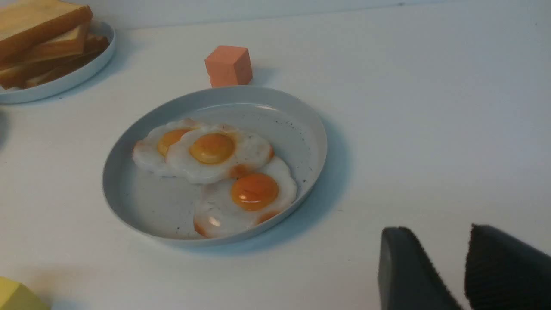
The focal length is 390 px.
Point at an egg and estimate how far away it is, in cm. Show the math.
Pixel: (213, 148)
Edge pixels: (167, 163), (268, 141)
Size in pixels = sqrt((268 - 167)^2 + (163 - 141)^2) = 103 px
Physical size: about 8.9 cm
Depth = focal length * physical size / size in pixels = 390 * 8.9 / 103 = 33.7 cm
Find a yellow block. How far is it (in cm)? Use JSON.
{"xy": [17, 297], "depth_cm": 23.5}
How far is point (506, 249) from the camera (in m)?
0.09
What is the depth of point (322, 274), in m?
0.26
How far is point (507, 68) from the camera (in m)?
0.40
